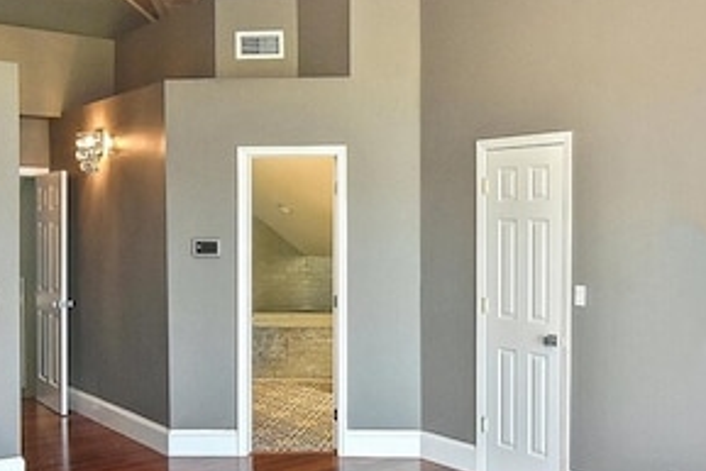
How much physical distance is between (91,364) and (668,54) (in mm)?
5233

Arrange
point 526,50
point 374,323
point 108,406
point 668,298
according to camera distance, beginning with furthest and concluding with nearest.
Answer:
point 108,406 → point 374,323 → point 526,50 → point 668,298

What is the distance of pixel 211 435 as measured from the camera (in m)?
5.91

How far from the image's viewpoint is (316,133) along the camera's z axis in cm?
582

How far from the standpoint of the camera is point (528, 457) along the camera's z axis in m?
4.91

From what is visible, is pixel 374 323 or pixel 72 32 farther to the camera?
pixel 72 32

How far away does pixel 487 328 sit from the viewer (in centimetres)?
525

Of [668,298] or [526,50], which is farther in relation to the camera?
[526,50]

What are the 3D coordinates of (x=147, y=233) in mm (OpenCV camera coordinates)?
(-1477, -18, 6217)

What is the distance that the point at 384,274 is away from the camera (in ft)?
19.0

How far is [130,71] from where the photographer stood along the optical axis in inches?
309

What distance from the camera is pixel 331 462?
5.63m

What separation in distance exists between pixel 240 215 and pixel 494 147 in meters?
1.89

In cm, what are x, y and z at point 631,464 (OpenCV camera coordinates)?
(151, 124, 432)

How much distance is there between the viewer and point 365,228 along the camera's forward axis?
579 centimetres

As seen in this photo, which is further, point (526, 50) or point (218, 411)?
point (218, 411)

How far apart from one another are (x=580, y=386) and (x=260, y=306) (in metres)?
5.57

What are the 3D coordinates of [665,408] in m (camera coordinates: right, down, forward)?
(1.63, 0.90, 4.15)

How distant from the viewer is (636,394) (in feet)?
14.1

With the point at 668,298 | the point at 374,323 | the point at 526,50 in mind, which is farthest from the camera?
the point at 374,323

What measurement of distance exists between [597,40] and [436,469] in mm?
2916

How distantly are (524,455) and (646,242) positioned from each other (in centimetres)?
157

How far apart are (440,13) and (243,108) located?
1535mm
